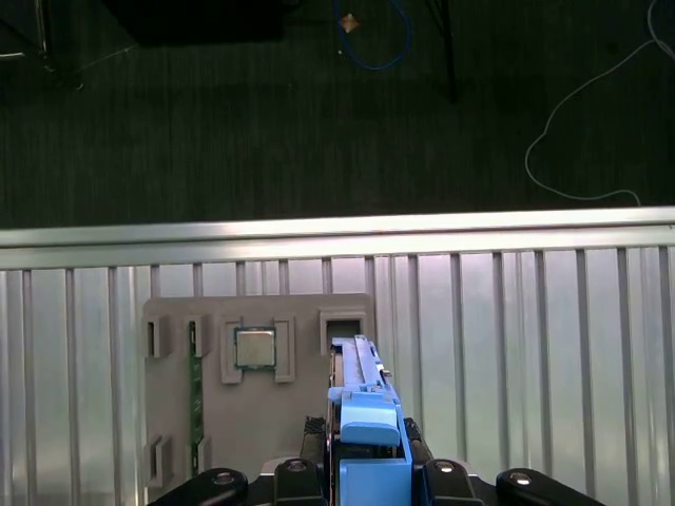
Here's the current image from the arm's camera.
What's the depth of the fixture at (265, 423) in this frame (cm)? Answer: 37.2 cm.
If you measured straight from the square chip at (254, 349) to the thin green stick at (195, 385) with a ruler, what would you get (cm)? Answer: 5.7 cm.
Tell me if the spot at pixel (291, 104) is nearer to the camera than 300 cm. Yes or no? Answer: Yes.
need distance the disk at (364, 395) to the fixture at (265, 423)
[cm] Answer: 26.1 cm.
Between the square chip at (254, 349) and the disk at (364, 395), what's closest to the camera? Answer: The disk.
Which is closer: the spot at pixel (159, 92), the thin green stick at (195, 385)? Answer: The thin green stick at (195, 385).
